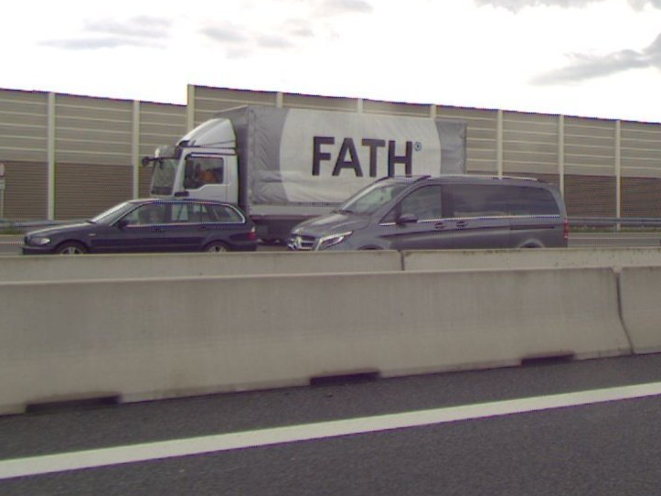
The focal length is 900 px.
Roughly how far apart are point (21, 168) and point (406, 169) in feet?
76.5

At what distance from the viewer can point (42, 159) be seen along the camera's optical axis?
4112cm

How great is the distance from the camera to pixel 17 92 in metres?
40.6

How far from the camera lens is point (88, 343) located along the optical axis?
634 cm

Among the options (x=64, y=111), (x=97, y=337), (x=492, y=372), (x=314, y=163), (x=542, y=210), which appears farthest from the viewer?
(x=64, y=111)

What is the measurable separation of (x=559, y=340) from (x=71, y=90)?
37.5m

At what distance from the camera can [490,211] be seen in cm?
1543

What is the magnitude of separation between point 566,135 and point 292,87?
16.0 metres

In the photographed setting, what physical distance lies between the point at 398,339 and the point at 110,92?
125ft

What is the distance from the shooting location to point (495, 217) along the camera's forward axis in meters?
15.5

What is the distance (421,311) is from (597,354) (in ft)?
5.91

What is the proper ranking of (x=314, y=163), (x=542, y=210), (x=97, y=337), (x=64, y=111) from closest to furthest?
(x=97, y=337) → (x=542, y=210) → (x=314, y=163) → (x=64, y=111)

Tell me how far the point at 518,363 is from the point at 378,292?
1.42 metres

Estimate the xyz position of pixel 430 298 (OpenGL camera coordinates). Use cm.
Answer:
(85, -41, -755)

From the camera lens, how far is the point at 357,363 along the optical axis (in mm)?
7110

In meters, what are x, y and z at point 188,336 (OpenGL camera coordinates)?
(-1.01, -0.60, -6.62)

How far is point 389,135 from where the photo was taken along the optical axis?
22.8 m

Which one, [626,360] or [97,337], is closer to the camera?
[97,337]

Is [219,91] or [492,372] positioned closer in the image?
[492,372]

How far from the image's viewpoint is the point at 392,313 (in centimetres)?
736

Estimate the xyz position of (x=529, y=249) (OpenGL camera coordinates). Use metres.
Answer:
(3.04, -0.02, -13.46)

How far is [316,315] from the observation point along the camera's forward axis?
7066mm
